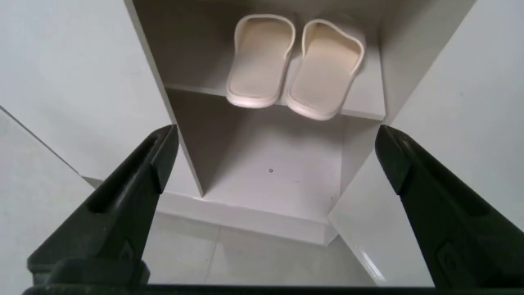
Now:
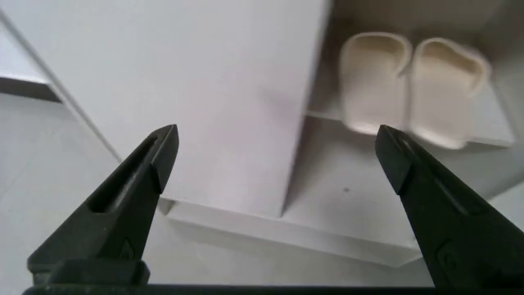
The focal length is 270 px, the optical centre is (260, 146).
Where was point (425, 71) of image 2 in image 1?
[316, 52]
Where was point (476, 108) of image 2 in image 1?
[359, 85]
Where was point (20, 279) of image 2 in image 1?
out of view
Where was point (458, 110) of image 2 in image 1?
[336, 86]
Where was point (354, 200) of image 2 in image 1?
[276, 179]
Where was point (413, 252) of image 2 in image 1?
[335, 231]
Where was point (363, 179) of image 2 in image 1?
[287, 160]
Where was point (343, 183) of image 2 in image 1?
[267, 164]
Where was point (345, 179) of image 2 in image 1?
[270, 160]
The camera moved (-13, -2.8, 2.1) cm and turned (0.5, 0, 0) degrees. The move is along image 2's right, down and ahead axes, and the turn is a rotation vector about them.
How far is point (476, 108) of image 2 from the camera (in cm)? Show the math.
Match in image 1: (359, 85)
Lens distortion: small
Without the rotation = (359, 85) rotated by (-0.5, 0, 0) degrees = (359, 87)
Parallax in x = 359 - 476 = -117 px
Pixels from centre = 359 - 260 = 99 px
Depth = (focal length · move right - pixels from centre · move ahead) / parallax = (270 · (-13) - 99 · 2.1) / (-117) = (-3510 - 207.9) / (-117) = -3717.9 / (-117) = 31.8 cm
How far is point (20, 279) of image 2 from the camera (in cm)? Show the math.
Match in image 1: out of view, so can't triangulate
Depth ≈ 51.3 cm
